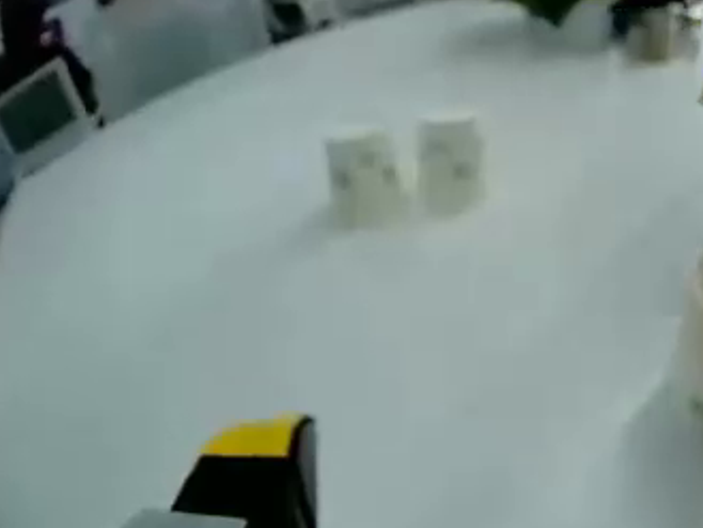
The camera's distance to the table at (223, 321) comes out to 36.6 centimetres.
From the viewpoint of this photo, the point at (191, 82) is 98.9 centimetres away.
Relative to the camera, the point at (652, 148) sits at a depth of 40.5 centimetres.
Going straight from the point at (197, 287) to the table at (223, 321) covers 6.1 centimetres.
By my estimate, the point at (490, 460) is 22.8 centimetres from the camera.
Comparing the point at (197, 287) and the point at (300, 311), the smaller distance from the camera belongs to the point at (300, 311).
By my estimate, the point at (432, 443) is 24.7 centimetres from the camera.
